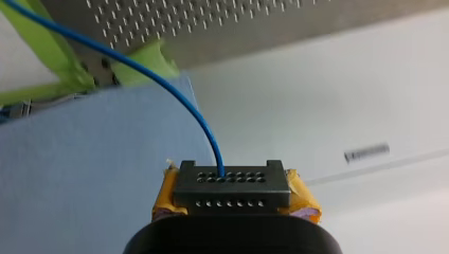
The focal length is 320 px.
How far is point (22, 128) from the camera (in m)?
0.453
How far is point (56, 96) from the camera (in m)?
0.471
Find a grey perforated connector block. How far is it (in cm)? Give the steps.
Location: (251, 192)
Edge pixels: (176, 187), (288, 187)
Apparent span = 288 - 176 = 112 px
Physical span: about 3.9 cm
Distance from the camera = focal length * physical span / apparent span = 320 * 3.9 / 112 = 11.1 cm
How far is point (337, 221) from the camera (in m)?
1.014
